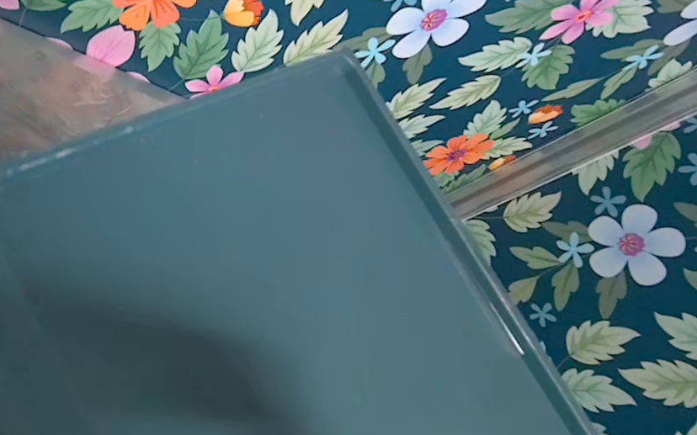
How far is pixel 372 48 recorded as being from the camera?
588 millimetres

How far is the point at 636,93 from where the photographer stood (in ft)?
2.72

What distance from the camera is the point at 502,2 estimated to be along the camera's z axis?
59.8 centimetres

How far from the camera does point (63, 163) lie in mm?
86

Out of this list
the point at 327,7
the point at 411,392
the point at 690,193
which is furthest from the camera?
the point at 690,193

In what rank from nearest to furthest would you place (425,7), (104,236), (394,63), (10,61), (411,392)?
(104,236) → (411,392) → (10,61) → (425,7) → (394,63)

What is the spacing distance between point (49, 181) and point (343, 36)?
504mm

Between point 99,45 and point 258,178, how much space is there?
386 mm

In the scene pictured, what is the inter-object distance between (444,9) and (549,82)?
8.48 inches

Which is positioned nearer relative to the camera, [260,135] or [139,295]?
[139,295]

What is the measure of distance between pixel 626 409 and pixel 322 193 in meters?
0.76

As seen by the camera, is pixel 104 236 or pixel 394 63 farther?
pixel 394 63

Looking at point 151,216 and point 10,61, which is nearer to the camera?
point 151,216

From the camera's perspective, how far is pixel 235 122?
135mm

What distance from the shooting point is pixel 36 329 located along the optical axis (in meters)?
0.07

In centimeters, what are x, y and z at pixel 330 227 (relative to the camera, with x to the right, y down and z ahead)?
(-0.6, 0.2, 15.5)

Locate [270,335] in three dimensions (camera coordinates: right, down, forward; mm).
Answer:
(-16, 23, 118)

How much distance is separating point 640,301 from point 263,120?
772 millimetres

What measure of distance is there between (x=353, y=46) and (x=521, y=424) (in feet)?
1.43

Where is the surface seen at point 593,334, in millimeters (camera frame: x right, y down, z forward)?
(274, 130, 852)

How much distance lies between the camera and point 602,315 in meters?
0.85

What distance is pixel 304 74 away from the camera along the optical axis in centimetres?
17.6

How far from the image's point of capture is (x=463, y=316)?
200 millimetres
